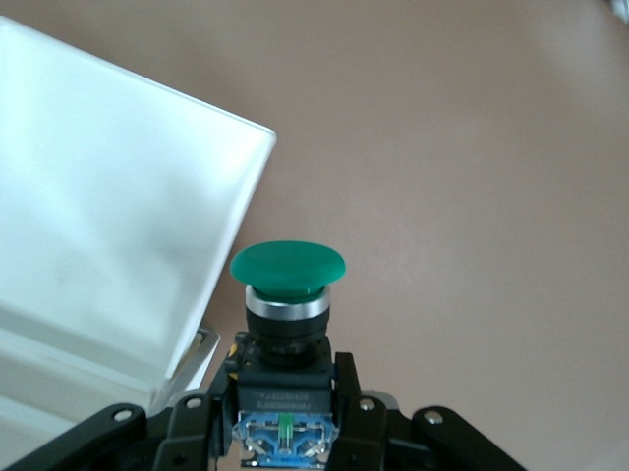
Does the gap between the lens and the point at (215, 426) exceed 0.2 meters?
no

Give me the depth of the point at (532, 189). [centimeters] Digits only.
43.0

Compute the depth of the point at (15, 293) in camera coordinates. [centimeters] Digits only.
33.0

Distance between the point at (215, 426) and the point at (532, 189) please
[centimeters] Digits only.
43.2

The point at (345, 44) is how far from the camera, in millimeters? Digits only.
415

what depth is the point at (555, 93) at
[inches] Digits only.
16.8

